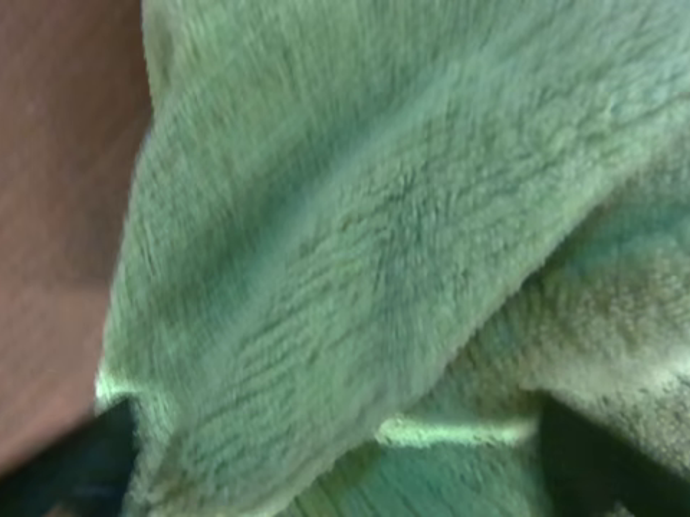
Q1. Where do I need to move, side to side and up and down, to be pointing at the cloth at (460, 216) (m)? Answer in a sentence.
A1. Lining the jaws up with the cloth at (460, 216) requires a translation of 0.026 metres right and 0.040 metres up.

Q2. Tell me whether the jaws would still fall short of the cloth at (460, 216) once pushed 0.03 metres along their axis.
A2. nope

